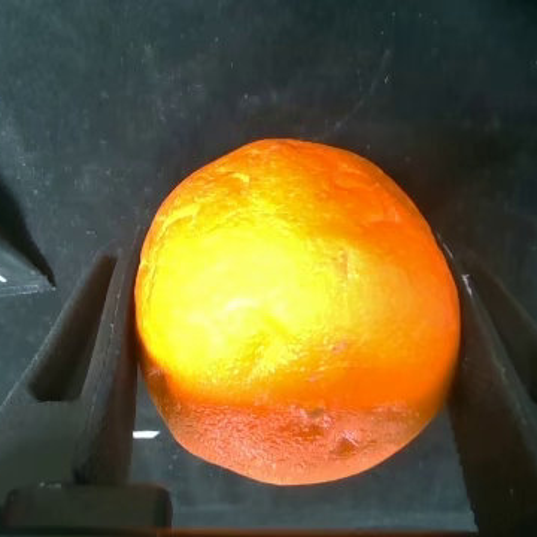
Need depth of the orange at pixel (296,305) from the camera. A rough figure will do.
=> 8 cm
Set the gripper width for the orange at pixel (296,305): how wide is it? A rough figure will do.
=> 6 cm
